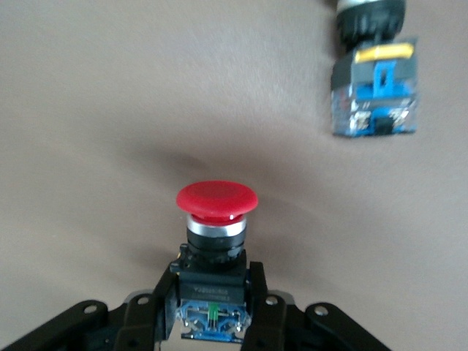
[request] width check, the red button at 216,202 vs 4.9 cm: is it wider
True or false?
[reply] False.
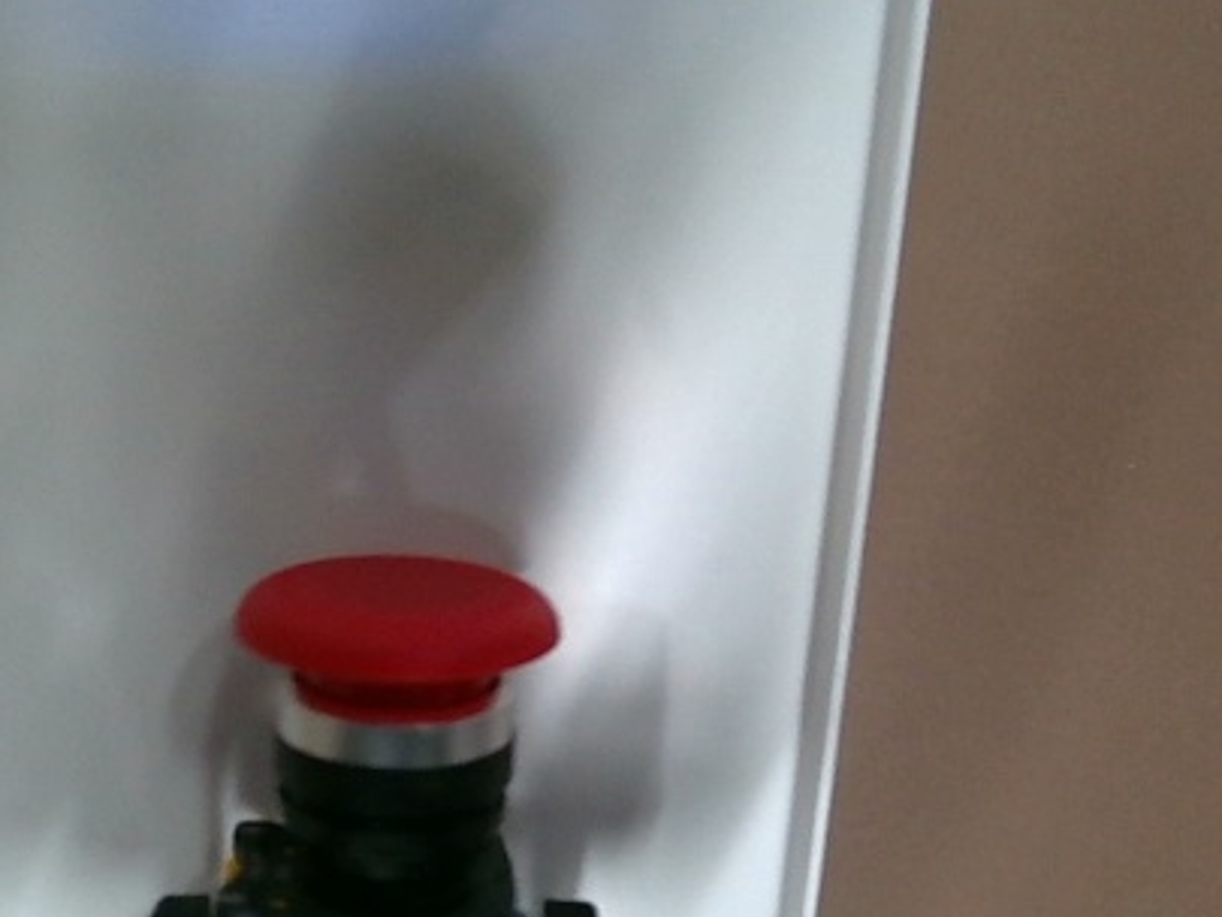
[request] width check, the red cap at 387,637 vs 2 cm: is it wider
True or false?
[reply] True.
